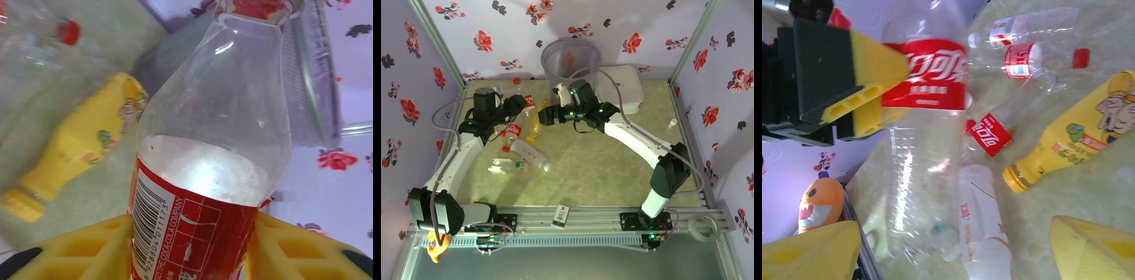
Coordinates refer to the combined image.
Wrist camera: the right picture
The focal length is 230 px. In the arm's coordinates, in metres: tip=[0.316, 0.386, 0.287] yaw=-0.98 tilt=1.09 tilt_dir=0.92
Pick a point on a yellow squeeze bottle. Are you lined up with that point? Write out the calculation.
Yellow squeeze bottle: at (1079, 137)
Going straight down, the gripper lands at: (1067, 263)
Error right in the image ≈ 0.061 m
Error up in the image ≈ 0.130 m
Image right, in the arm's axes = (cos(yaw), sin(yaw)) = (cos(-0.98), sin(-0.98)) = (0.557, -0.830)
Image up, in the arm's axes = (-sin(yaw), cos(yaw)) = (0.830, 0.557)
Move = error right * image right + error up * image up = 0.061 * (0.557, -0.830) + 0.130 * (0.830, 0.557) = (0.142, 0.022) m
Target = tip + move = (0.316, 0.386) + (0.142, 0.022) = (0.458, 0.408) m
Distance to move = sqrt(0.142^2 + 0.022^2) = 0.144 m
Lined up (within 0.02 m)? 0.144 >= 0.02, so no
